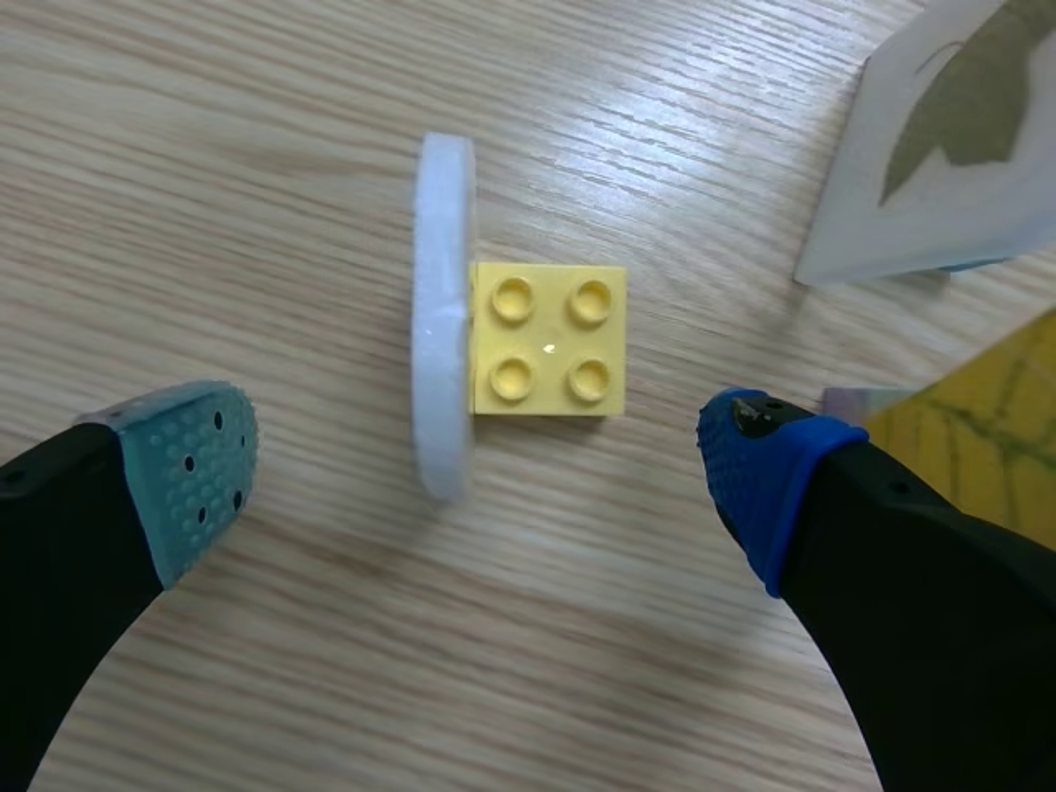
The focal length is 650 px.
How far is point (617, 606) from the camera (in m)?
0.165
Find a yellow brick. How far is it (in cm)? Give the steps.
Position in the image: (548, 345)
Endpoints: (547, 415), (549, 265)
Size in the image = √((549 - 547)² + (415 - 265)²) = 150 px
Physical size ≈ 3.3 cm
Distance from the camera = focal length · physical size / size in the image = 650 · 3.3 / 150 = 14.3 cm
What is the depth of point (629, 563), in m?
0.165
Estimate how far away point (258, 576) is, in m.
0.161
